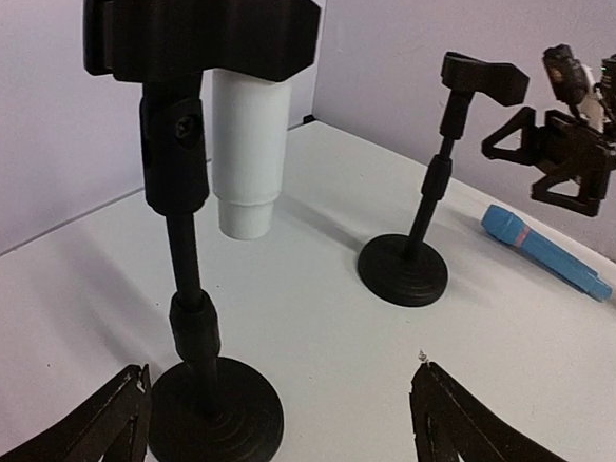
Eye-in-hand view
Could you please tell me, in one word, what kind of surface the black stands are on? Table
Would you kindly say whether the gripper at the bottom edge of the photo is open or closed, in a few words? It is open.
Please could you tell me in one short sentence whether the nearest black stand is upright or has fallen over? The nearest black stand is upright.
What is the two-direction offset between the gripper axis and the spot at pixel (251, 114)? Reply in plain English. Shift it 1.2 centimeters left and 6.1 centimeters up.
